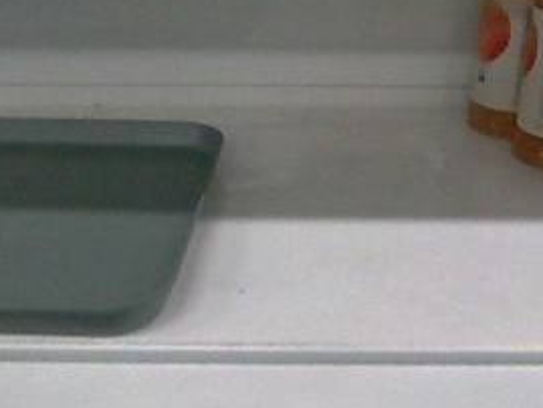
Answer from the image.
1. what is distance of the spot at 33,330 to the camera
Its depth is about 388 mm.
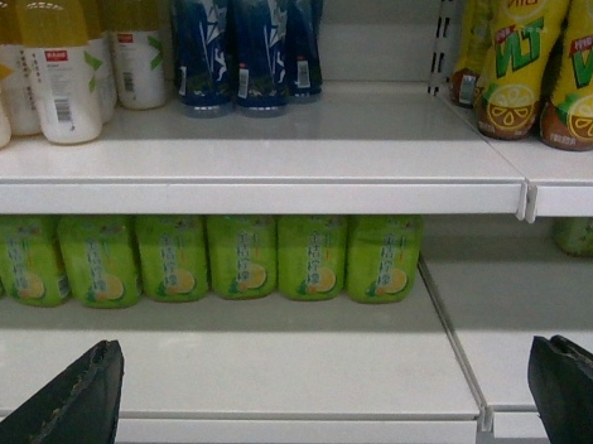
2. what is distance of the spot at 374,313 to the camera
Its depth is about 726 mm.
